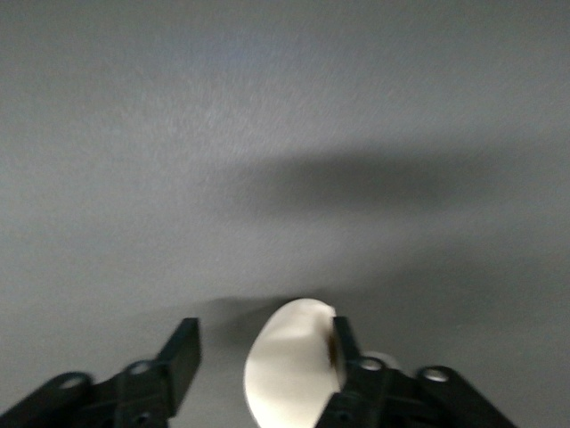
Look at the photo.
### What's the camera depth reading for the surface at column 448, row 109?
15.5 cm

### Report the depth value at the bun at column 289, row 366.
13.9 cm

### So how far away from us is the surface at column 309, row 333 in this picture?
14.7 cm

### The surface at column 350, row 214 is how far from the camera?
16.7 cm

### The surface at column 357, row 406 vs the surface at column 83, row 145: is the first one nearer the camera?
Yes

### What's the z-distance of the surface at column 90, row 253 from the camera?
18.1 cm

### Distance of the bun at column 289, row 366 relative to the surface at column 357, row 406?
5.6 cm

### how far apart the surface at column 350, row 214 and the surface at column 83, row 145
13.6 cm

